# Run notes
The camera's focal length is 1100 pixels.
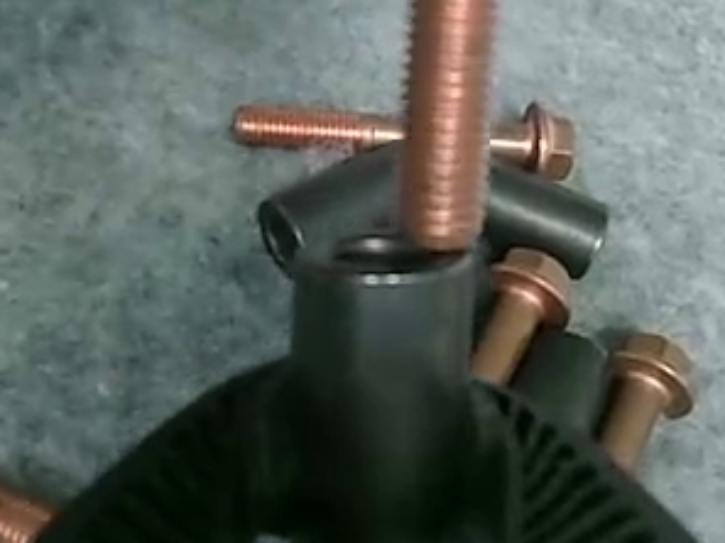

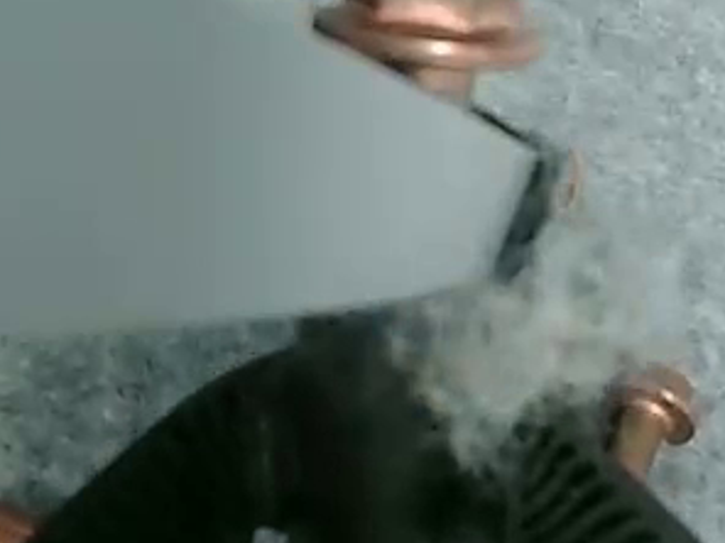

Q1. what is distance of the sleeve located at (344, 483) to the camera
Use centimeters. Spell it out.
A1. twelve centimetres

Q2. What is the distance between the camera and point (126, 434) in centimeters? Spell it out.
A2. twenty centimetres

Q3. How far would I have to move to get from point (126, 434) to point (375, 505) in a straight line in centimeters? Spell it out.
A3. nine centimetres

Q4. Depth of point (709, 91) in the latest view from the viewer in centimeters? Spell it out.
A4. twenty-eight centimetres

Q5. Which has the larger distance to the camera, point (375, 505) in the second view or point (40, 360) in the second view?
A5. point (40, 360) in the second view

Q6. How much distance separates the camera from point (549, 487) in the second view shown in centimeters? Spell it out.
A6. eleven centimetres

